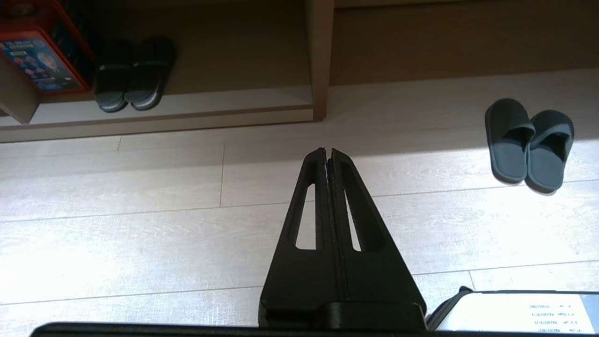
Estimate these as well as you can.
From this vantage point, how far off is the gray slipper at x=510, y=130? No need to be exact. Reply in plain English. 81 centimetres.
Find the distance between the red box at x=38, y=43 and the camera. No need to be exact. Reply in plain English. 73 centimetres or so.
